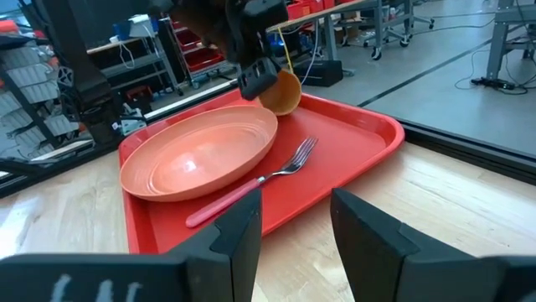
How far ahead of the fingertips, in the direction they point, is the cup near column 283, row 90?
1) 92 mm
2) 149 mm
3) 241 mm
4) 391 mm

4) 391 mm

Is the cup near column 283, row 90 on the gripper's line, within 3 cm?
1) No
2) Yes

2) Yes

